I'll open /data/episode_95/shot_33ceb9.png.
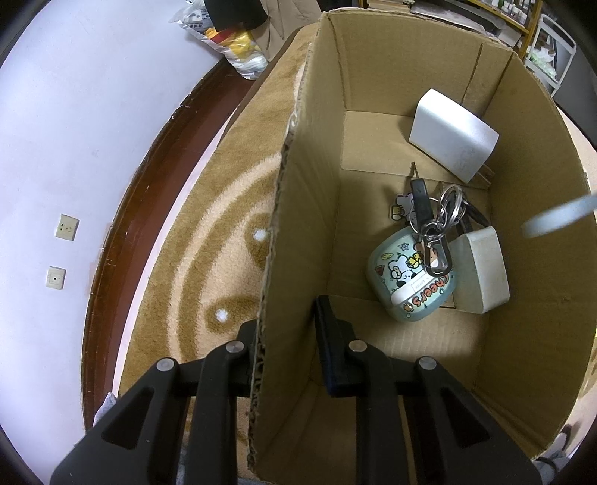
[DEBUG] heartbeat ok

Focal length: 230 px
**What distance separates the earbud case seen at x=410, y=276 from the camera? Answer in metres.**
That's 0.12 m.

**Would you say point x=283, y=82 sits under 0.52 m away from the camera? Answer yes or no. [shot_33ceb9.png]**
yes

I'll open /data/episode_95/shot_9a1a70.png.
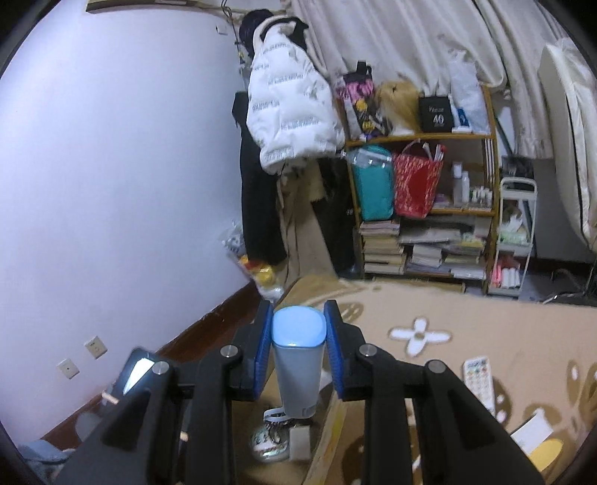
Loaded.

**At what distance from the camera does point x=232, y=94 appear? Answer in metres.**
The camera is 1.10 m from point x=232, y=94.

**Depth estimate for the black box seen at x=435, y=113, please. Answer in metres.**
The black box seen at x=435, y=113 sits about 0.70 m away.

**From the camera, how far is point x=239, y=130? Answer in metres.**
It's 1.16 m away.

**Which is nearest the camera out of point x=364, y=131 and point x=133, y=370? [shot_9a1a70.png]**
Point x=133, y=370, it seems.

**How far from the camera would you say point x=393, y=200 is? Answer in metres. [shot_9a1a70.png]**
I'd say 0.92 m.

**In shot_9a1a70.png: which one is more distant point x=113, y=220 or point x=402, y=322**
Point x=113, y=220, by depth.

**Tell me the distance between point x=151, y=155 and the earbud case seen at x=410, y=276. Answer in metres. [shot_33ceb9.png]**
1.00 m or so.

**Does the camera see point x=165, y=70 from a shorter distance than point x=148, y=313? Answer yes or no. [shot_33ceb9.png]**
no

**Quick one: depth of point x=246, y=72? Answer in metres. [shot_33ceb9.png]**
0.79 m from the camera.

